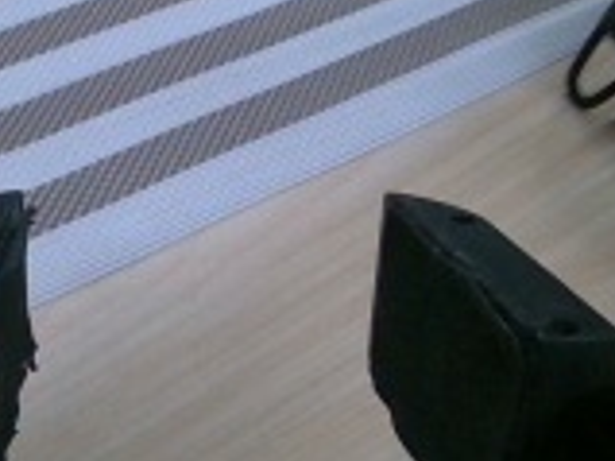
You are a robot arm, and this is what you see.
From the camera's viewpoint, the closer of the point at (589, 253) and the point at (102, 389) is the point at (102, 389).
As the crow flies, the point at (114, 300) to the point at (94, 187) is 2.7 centimeters.
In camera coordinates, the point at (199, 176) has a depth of 18.9 centimeters.
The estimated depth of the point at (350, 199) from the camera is 19.7 centimeters.
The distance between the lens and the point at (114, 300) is 17.0 centimeters.
